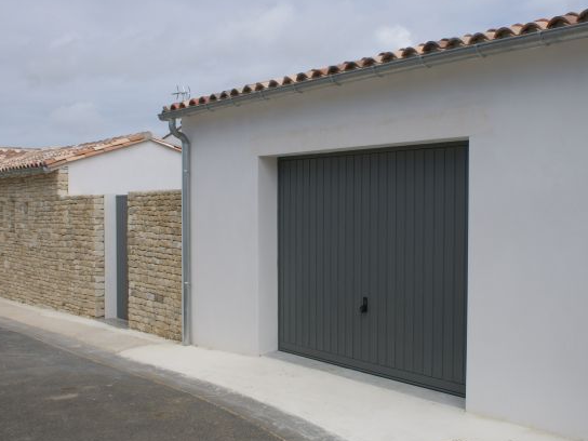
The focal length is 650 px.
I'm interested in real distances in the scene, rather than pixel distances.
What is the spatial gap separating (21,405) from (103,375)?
1292 millimetres

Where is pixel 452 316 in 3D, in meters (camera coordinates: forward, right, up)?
(6.29, 1.55, -0.94)

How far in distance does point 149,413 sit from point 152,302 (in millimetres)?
4251

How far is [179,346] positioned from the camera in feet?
30.5

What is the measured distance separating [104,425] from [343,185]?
11.5 feet

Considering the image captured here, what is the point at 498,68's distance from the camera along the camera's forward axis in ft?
18.2

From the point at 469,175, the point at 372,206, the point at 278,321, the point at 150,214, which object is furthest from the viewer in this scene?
the point at 150,214

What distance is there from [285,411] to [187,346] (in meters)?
3.46

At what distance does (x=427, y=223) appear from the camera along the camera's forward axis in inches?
256

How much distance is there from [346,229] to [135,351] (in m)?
3.58

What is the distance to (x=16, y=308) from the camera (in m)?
13.5

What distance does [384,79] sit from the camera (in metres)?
6.59

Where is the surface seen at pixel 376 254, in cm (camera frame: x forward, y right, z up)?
(702, 90, -37)

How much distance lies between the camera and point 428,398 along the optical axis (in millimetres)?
6312

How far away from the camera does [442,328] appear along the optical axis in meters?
6.38

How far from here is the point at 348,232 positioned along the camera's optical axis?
24.1 ft

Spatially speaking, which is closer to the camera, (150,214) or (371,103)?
(371,103)

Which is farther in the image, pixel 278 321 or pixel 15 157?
pixel 15 157

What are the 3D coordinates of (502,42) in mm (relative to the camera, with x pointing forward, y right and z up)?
(5199, 1687, 1442)

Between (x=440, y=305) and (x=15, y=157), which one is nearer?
(x=440, y=305)

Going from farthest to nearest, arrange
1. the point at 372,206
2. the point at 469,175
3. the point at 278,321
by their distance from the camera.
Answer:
the point at 278,321 → the point at 372,206 → the point at 469,175

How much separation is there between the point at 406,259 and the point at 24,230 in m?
10.3

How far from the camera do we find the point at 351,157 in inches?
288
